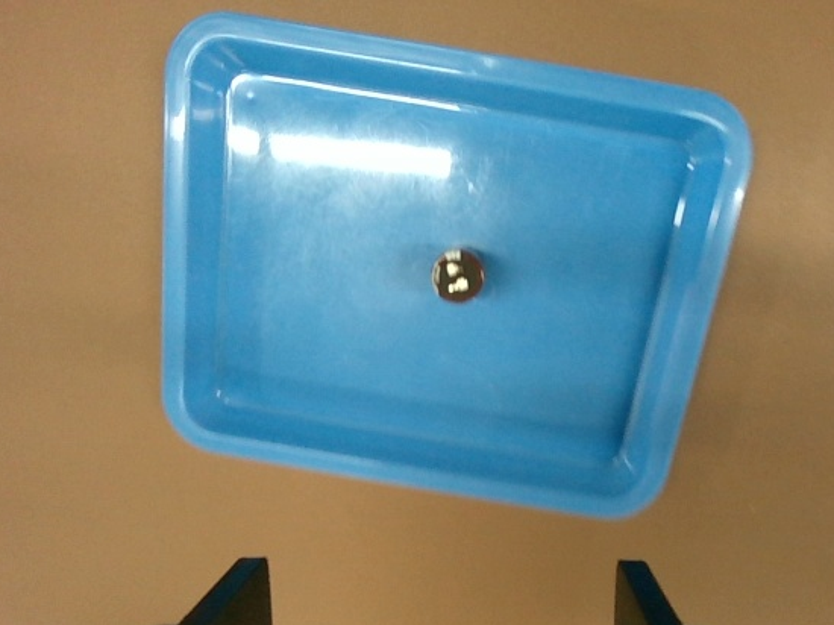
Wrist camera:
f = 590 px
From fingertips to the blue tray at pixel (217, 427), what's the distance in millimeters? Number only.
282
